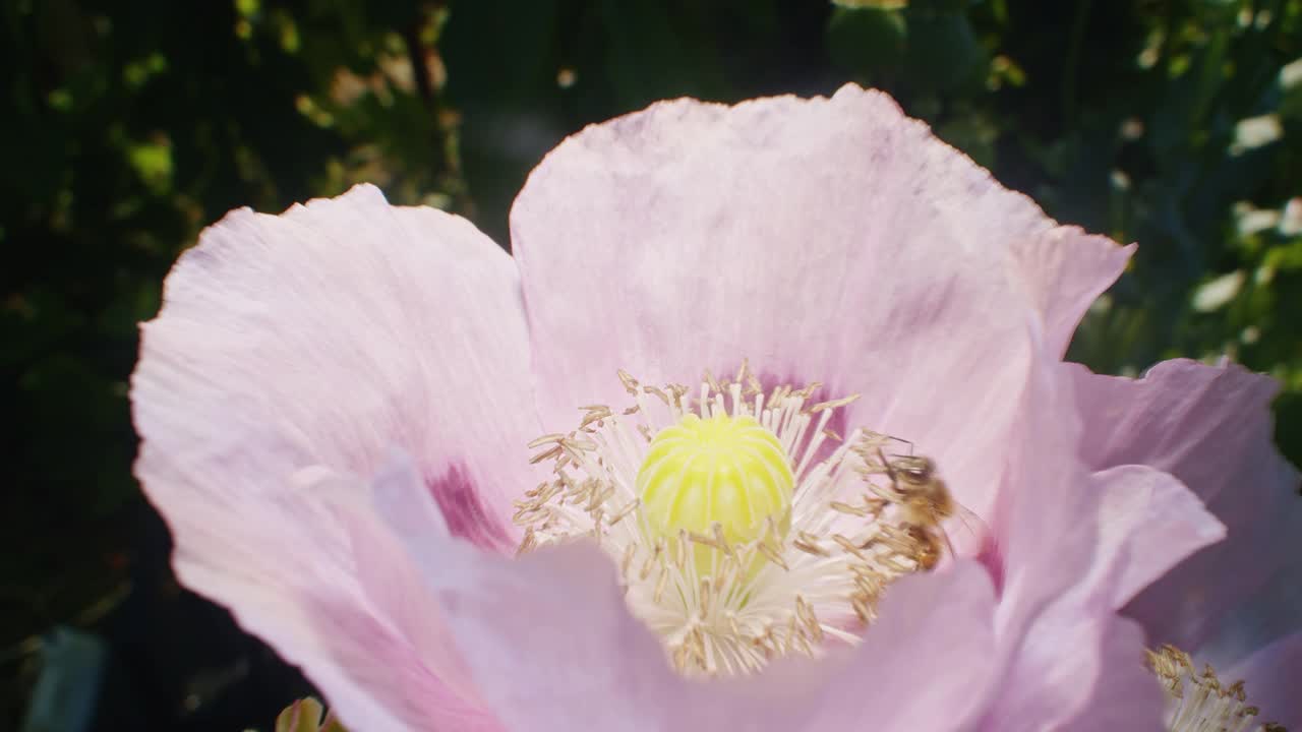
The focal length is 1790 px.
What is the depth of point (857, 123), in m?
0.171
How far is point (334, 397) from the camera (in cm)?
15.5
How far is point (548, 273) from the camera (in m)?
0.177
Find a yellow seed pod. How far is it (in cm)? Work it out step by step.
Position in the image: (715, 478)
Edges: (637, 482), (791, 476)
Size in pixels = √((791 − 637)² + (482 − 476)²) = 154 px
Physical size ≈ 1.5 cm
Distance = focal length × physical size ÷ size in pixels = 1790 × 1.5 ÷ 154 = 17.4 cm
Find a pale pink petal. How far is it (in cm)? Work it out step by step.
Position in the image: (799, 268)
Edges: (512, 222), (1079, 310)
Size in pixels = √((1079 − 512)² + (310 − 222)²) = 574 px
Physical size ≈ 5.7 cm
Distance = focal length × physical size ÷ size in pixels = 1790 × 5.7 ÷ 574 = 17.8 cm
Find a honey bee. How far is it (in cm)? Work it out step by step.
Position in the image: (928, 507)
Edges: (879, 449), (957, 555)
Size in pixels = √((957 − 879)² + (555 − 449)²) = 132 px
Physical size ≈ 1.2 cm
Distance = focal length × physical size ÷ size in pixels = 1790 × 1.2 ÷ 132 = 16.3 cm
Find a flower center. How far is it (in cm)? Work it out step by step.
Position in the image: (741, 515)
Edges: (526, 492), (944, 547)
Size in pixels = √((944 − 526)² + (547 − 492)²) = 422 px
Physical size ≈ 4.1 cm
Distance = focal length × physical size ÷ size in pixels = 1790 × 4.1 ÷ 422 = 17.4 cm
